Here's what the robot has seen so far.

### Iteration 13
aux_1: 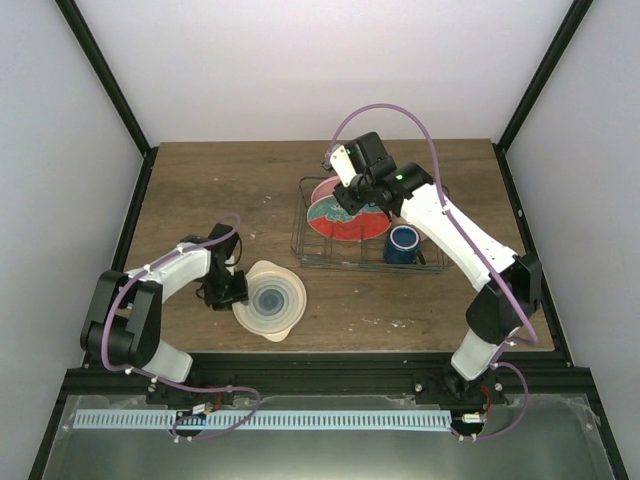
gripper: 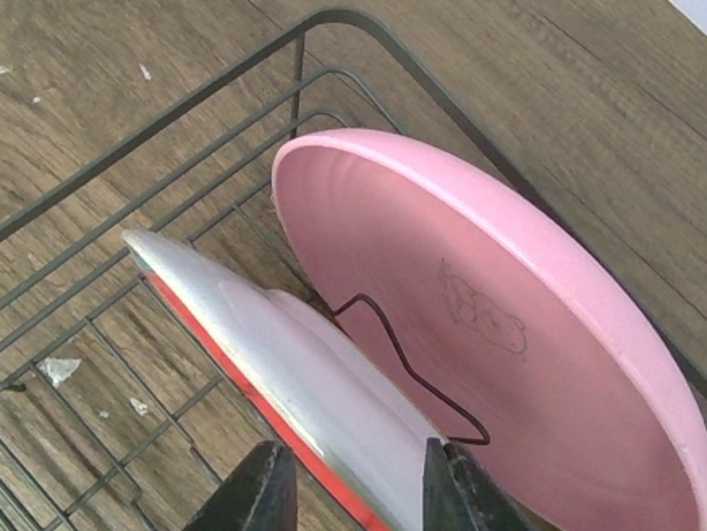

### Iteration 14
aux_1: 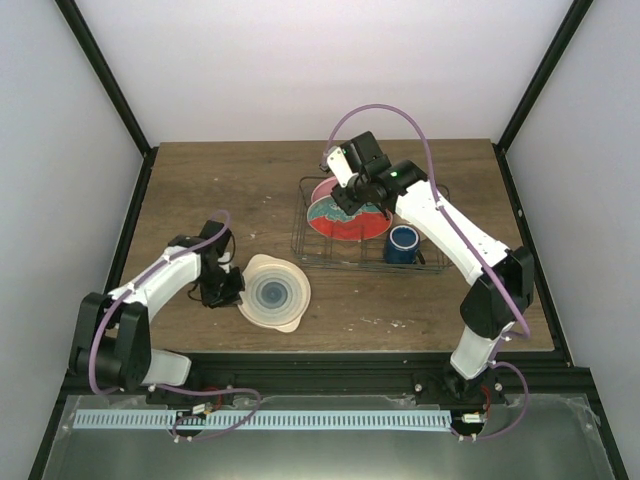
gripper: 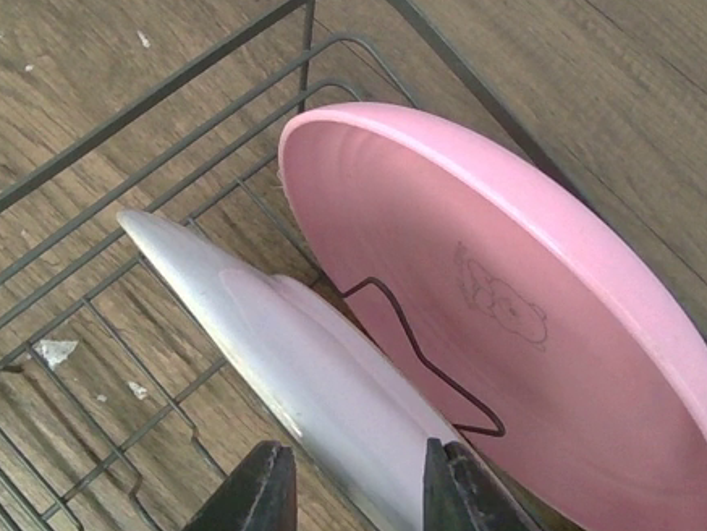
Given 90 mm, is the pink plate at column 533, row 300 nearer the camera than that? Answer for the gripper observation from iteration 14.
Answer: no
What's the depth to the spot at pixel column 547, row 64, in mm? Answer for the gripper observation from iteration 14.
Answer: 376 mm
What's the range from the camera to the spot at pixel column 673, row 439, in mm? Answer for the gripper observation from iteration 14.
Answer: 195 mm
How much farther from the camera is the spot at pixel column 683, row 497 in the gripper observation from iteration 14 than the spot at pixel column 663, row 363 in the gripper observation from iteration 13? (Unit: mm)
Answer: 46 mm
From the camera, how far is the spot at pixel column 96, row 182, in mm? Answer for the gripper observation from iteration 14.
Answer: 314 mm
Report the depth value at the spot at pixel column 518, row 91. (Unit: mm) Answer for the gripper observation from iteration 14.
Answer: 369 mm
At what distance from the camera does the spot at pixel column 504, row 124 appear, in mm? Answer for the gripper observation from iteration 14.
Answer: 232 mm
